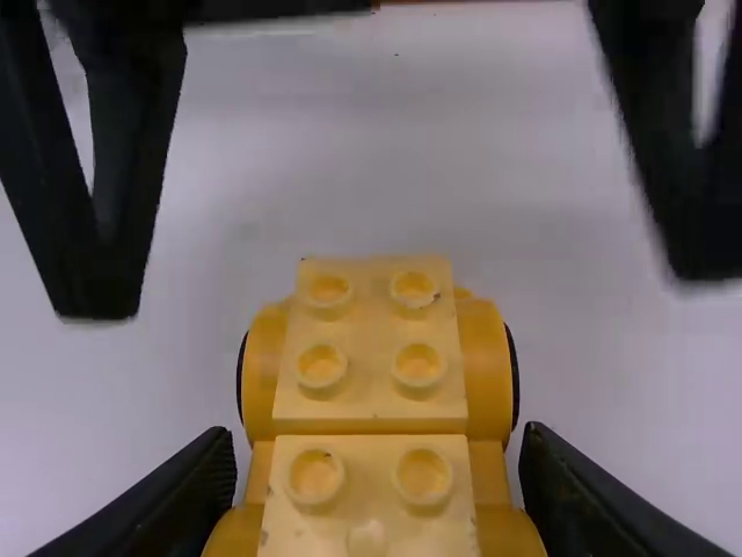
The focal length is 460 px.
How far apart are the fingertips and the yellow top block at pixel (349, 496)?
About 2.7 cm from the yellow top block at pixel (349, 496).
